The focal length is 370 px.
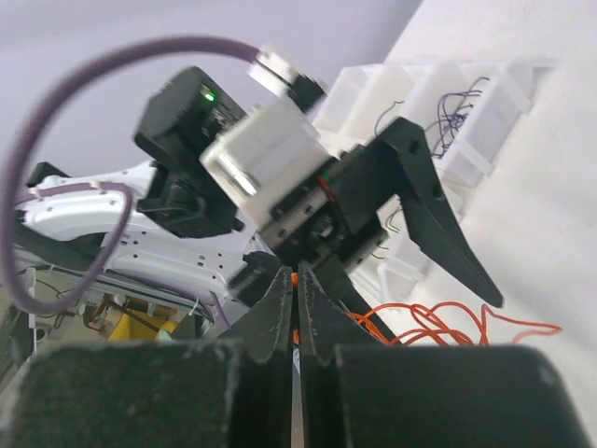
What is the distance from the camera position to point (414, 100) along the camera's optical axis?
0.51m

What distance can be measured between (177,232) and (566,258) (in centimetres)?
37.7

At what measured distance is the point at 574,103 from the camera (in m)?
0.41

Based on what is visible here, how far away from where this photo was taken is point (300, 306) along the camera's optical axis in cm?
10.1

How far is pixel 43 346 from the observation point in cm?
66.7

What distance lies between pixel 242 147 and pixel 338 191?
0.07m

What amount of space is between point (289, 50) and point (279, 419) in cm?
79.2

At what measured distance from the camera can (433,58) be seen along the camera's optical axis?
63.5cm

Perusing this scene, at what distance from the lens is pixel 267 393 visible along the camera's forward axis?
4.9 cm

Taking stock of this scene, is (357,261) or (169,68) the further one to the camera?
(169,68)

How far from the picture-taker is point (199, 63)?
2.272ft

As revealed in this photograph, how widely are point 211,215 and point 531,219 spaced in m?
0.34

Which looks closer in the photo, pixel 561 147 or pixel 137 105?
pixel 561 147

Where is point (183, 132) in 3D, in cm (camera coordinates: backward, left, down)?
(-21.5, 6.9, -5.7)

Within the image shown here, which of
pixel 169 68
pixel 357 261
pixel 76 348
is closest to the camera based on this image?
pixel 76 348

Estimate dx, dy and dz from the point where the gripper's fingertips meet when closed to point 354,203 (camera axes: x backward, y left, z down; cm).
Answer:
(-7.0, -3.5, -3.3)

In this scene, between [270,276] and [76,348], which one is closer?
[76,348]

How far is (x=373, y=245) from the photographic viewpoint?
0.862 ft

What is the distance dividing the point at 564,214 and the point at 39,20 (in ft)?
2.60

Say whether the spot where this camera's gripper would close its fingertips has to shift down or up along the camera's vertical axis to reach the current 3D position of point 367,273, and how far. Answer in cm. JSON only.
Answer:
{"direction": "down", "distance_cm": 5.1}

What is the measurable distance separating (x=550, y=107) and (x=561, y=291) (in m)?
0.23

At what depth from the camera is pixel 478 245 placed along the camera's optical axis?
1.428 feet

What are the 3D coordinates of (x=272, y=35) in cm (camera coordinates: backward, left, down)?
(-72.1, 5.3, -38.5)

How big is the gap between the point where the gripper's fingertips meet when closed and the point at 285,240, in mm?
68

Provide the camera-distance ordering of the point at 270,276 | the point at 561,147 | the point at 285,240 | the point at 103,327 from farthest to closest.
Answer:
the point at 103,327
the point at 561,147
the point at 285,240
the point at 270,276

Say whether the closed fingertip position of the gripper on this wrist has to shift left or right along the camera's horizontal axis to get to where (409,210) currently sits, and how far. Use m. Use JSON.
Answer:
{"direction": "right", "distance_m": 0.072}

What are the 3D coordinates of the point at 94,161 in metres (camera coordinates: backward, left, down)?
(-0.698, 0.396, -0.129)
